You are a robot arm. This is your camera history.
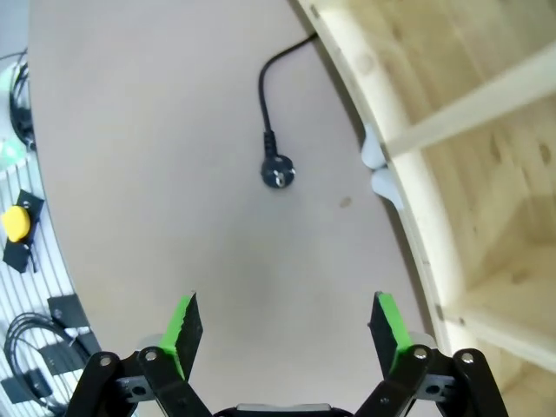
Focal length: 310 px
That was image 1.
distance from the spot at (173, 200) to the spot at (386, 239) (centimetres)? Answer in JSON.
{"estimate_cm": 26.0}
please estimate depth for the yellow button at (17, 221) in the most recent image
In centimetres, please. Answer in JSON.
{"estimate_cm": 42.3}
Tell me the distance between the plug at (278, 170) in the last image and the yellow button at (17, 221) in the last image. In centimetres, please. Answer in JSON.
{"estimate_cm": 47.7}
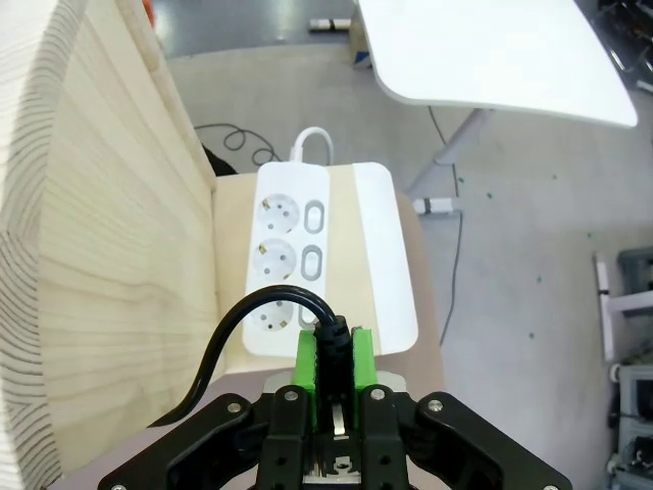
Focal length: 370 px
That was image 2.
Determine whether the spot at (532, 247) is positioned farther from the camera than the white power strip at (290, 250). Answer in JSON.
{"estimate": true}
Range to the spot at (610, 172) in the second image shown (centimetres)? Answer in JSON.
{"estimate_cm": 158.3}
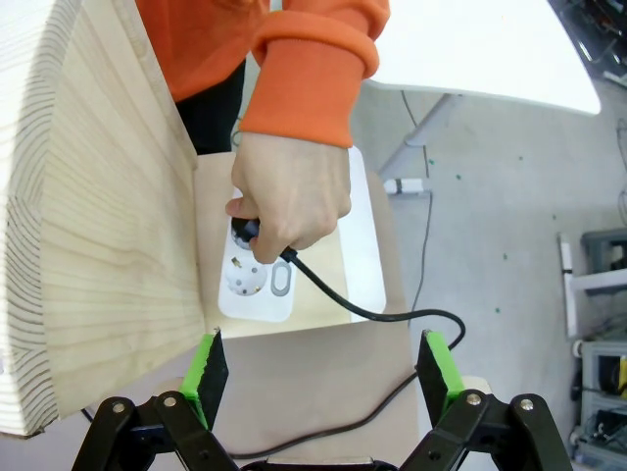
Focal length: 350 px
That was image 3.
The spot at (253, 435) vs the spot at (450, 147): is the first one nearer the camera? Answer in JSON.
{"estimate": true}
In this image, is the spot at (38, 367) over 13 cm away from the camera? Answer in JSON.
{"estimate": false}
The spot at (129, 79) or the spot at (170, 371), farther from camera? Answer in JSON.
{"estimate": "spot at (170, 371)"}
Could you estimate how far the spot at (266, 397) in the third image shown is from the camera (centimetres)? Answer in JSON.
{"estimate_cm": 38.2}
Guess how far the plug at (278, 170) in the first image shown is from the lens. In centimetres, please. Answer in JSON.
{"estimate_cm": 32.8}
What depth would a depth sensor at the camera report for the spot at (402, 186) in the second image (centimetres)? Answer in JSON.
{"estimate_cm": 139.5}
